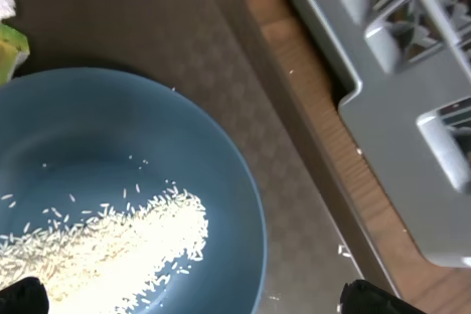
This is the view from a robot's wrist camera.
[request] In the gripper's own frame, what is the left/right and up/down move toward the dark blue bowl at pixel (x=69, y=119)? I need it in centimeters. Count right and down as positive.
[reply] -8.0, -1.5
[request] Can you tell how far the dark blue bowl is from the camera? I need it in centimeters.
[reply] 21.3
